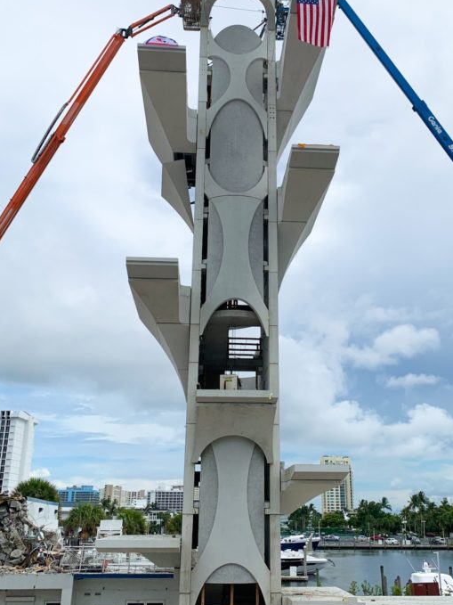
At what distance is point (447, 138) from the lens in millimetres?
28935

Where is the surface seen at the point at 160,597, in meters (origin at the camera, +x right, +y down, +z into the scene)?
(-2.73, 12.31, 30.28)

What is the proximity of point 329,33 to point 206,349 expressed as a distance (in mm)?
13592

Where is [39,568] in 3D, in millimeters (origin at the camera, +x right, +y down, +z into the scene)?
(-8005, 11336, 31134)

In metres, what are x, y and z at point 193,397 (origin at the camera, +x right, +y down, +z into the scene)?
(-1.16, 3.35, 25.11)

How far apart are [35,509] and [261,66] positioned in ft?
102

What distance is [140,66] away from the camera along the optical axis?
25.4 m

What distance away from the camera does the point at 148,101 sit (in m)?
27.0

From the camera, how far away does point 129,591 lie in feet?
99.3

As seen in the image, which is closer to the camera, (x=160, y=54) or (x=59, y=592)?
(x=160, y=54)

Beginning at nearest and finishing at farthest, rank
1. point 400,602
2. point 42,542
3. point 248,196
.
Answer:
point 400,602 < point 248,196 < point 42,542

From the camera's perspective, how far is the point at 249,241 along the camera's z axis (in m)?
26.9

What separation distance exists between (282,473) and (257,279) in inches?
282

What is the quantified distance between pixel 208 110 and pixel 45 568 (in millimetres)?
20704

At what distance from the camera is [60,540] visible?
37.7 m

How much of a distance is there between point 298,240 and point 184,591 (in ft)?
43.5

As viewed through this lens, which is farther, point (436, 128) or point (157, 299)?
point (436, 128)

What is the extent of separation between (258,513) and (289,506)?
1724 millimetres

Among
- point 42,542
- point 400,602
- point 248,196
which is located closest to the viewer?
point 400,602

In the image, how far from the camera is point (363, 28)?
3112cm

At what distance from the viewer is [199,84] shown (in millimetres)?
29089

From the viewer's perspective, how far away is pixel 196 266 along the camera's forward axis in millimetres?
26697

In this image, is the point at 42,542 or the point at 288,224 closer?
the point at 288,224
